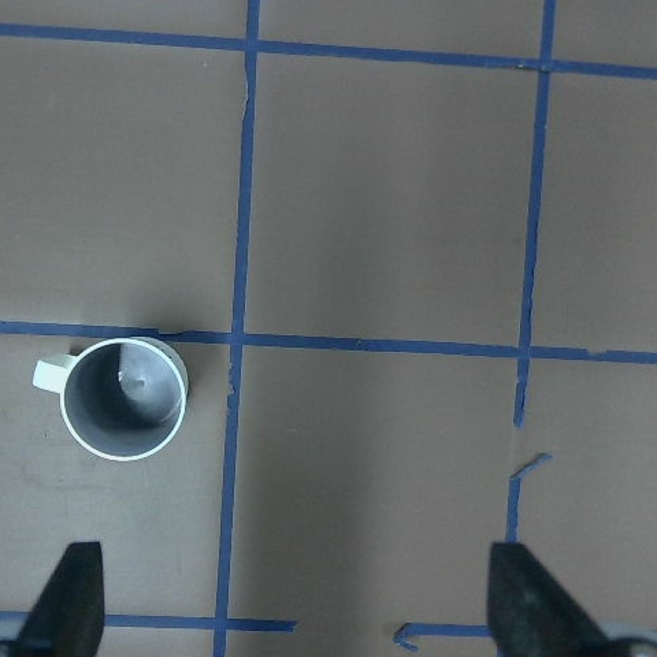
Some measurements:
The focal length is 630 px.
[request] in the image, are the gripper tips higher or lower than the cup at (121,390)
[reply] Lower
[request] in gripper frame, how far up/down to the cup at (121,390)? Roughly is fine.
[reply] 3 cm down
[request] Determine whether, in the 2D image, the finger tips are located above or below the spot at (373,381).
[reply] Below
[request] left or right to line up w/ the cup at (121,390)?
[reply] Left
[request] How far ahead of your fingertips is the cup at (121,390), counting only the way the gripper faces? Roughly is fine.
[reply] 36 cm
